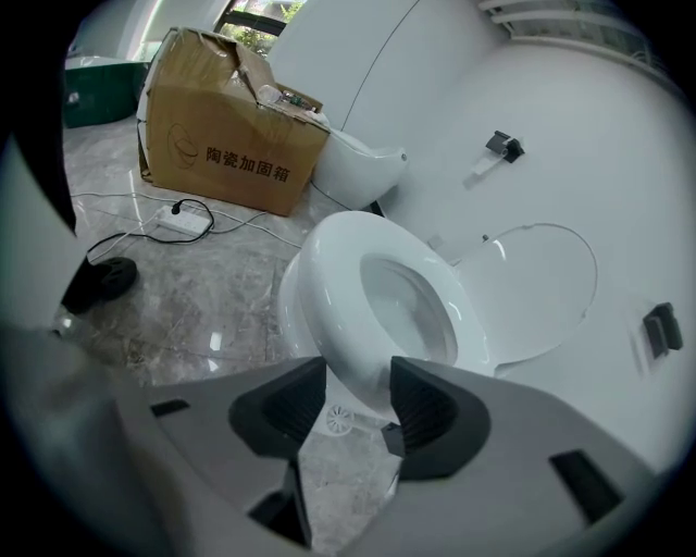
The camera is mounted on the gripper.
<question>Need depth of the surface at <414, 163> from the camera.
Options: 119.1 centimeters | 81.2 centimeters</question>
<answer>119.1 centimeters</answer>
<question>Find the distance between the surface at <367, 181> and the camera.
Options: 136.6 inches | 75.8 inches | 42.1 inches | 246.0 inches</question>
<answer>42.1 inches</answer>
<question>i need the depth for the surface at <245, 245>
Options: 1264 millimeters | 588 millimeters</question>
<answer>588 millimeters</answer>
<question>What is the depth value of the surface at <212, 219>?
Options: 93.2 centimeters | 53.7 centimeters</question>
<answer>53.7 centimeters</answer>
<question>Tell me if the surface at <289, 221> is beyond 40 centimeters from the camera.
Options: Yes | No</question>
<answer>Yes</answer>
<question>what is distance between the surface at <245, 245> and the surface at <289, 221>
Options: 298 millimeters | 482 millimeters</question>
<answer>298 millimeters</answer>
